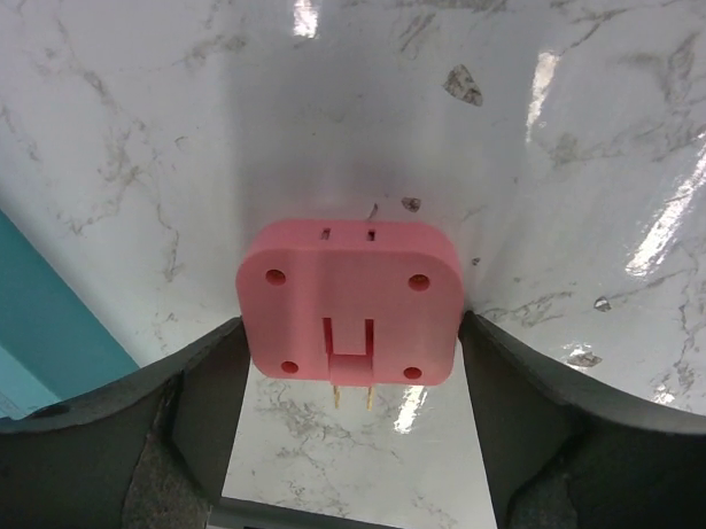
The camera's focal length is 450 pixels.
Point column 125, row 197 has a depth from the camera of 14 centimetres.
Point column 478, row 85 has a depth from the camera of 11 centimetres.
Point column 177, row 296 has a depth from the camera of 16 centimetres.
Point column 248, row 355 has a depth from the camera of 15 centimetres.
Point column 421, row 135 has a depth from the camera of 12 centimetres.
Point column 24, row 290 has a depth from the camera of 14 centimetres.
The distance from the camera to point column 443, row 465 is 20 centimetres.
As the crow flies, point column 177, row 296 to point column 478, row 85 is 12 centimetres.
